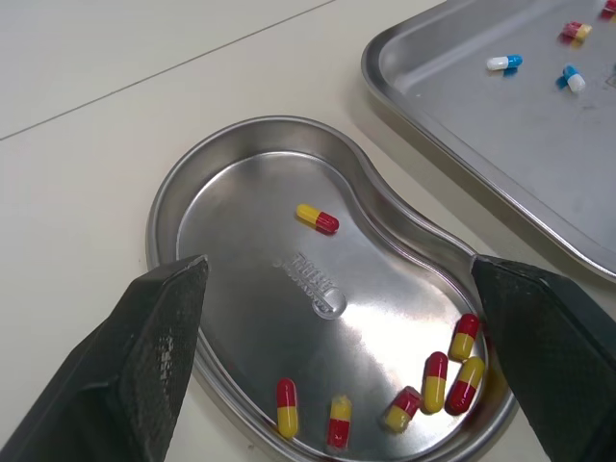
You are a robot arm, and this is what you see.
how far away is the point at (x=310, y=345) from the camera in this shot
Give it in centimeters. Looks like 15.9 cm.
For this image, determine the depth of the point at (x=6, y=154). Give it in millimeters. 229 mm or so.
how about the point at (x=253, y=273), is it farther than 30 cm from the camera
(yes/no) no
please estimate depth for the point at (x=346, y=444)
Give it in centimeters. Its depth is about 13.8 cm.
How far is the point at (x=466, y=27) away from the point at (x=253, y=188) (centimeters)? I get 19.9 cm.
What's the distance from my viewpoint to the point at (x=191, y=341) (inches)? It's roughly 3.4 in from the lens.
